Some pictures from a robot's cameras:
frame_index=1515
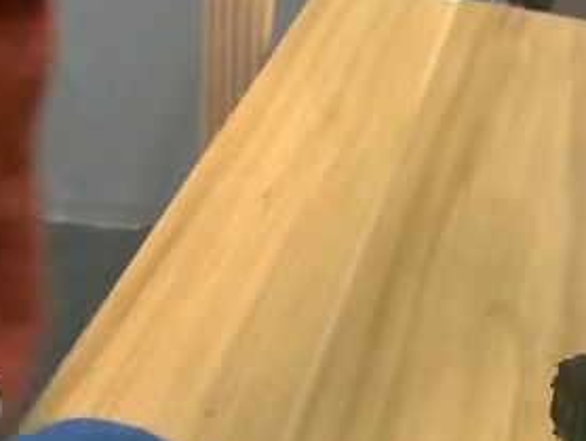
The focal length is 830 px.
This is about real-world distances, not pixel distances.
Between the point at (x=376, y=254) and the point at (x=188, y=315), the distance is 9.3 cm.
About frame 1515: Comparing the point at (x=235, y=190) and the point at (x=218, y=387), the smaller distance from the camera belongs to the point at (x=218, y=387).
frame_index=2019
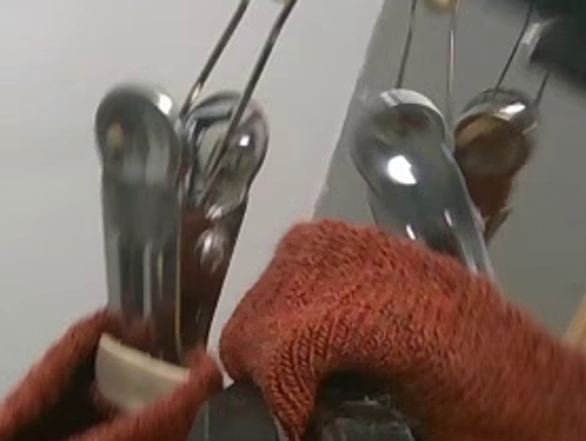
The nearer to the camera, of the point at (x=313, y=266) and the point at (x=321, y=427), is the point at (x=321, y=427).
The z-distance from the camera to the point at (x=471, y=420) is 9.4 cm.
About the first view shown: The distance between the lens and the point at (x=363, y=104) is 47.4 cm.
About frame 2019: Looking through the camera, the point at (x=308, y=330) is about 8.7 cm away.
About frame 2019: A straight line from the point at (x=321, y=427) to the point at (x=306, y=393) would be 0.5 cm long.
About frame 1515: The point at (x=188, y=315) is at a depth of 36.1 cm.
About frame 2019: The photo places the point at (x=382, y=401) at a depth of 8.3 cm.
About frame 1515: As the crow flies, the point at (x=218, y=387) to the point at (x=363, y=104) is 20.4 cm.
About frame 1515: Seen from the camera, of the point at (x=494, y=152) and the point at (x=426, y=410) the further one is the point at (x=494, y=152).
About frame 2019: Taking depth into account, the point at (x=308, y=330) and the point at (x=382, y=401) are 1.1 cm apart.
